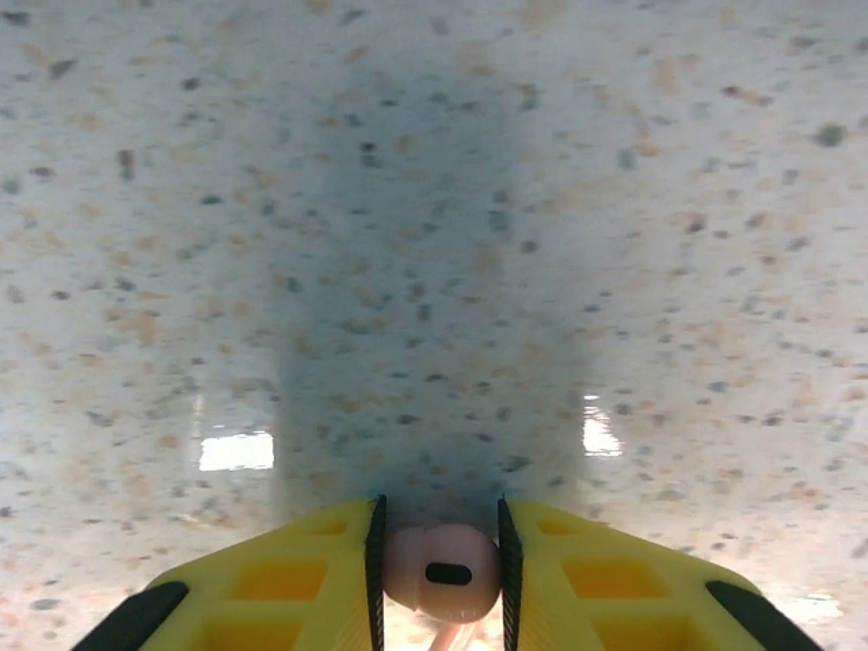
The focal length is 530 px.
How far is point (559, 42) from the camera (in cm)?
7.4
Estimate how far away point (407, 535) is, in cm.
9.0
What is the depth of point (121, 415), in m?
0.087
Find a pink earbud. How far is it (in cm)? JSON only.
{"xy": [441, 570], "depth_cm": 8.5}
